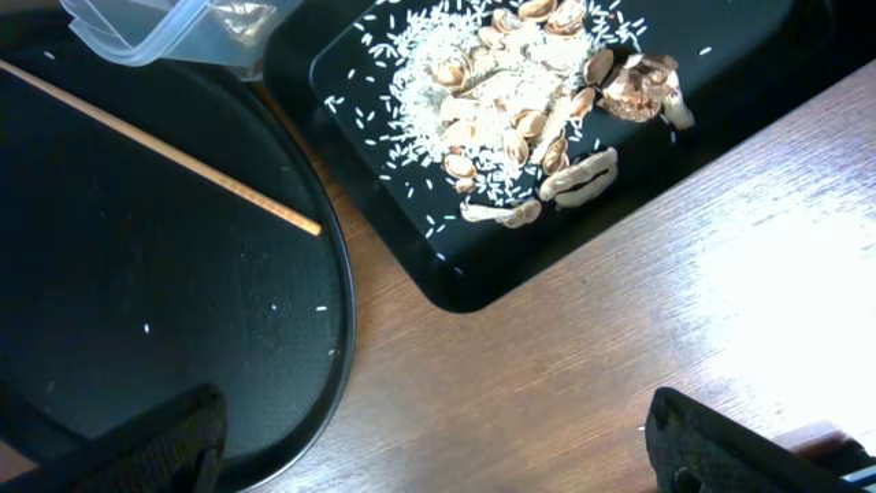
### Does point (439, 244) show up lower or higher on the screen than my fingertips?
higher

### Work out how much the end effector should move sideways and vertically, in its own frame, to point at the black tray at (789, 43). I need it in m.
right by 0.188 metres, up by 0.072 metres

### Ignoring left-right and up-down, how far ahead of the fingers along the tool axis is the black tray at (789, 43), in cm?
18.7 centimetres

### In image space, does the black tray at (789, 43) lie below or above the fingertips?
above

